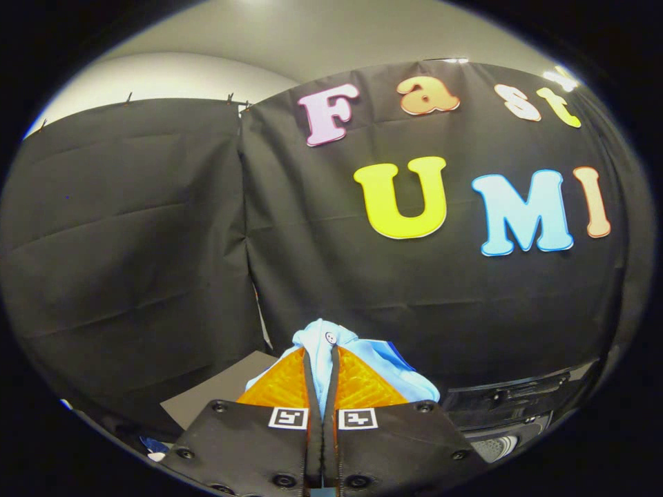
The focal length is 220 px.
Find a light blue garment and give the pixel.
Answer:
[323,344]

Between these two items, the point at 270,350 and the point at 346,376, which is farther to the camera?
the point at 270,350

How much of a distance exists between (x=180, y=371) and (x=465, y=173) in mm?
1317

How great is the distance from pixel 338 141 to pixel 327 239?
43.4 cm

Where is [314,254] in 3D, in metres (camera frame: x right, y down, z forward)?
(-0.062, 0.025, 0.820)

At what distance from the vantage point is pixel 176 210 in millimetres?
643

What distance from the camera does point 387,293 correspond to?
0.775 m

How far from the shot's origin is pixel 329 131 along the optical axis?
0.752 m

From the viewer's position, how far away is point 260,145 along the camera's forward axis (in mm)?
816

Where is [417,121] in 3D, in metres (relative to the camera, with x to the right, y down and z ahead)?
(0.320, -0.544, 0.646)

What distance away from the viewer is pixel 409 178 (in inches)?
27.58

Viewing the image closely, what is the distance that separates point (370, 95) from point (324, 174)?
0.449m

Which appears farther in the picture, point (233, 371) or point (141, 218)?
point (141, 218)

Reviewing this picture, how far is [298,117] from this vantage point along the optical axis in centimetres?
77.7

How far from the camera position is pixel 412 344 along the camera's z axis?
0.755 m

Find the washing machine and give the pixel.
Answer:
[515,404]

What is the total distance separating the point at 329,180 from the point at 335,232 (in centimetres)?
22.0

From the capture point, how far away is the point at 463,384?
654mm
